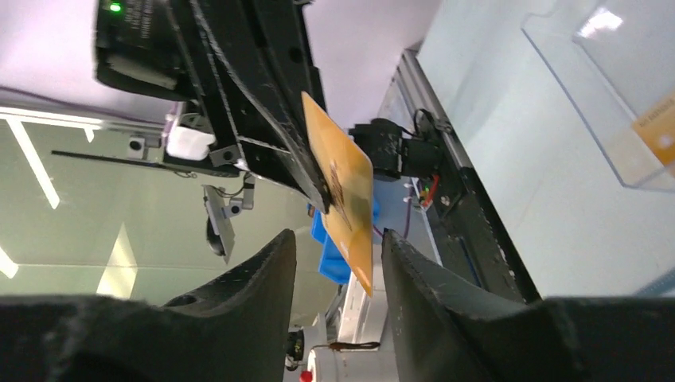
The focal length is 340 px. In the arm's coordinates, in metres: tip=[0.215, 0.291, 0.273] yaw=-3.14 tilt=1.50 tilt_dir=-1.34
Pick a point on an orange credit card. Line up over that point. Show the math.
Orange credit card: pixel (345, 165)
Where the gripper would land: (348, 232)
Error right in the picture ≈ 0.027 m
Error up in the picture ≈ 0.018 m
Picture right, in the arm's axes = (cos(yaw), sin(yaw)) = (cos(-3.14), sin(-3.14)) = (-1.000, -0.002)
Picture up, in the arm's axes = (-sin(yaw), cos(yaw)) = (0.002, -1.000)
Move = error right · picture right + error up · picture up = 0.027 · (-1.000, -0.002) + 0.018 · (0.002, -1.000) = (-0.027, -0.018) m
Target = tip + move = (0.215, 0.291) + (-0.027, -0.018) = (0.188, 0.273) m
Distance to move = √((-0.027)² + (-0.018)²) = 0.032 m
Lined up before moving (within 0.02 m)? 0.032 ≥ 0.02, so no
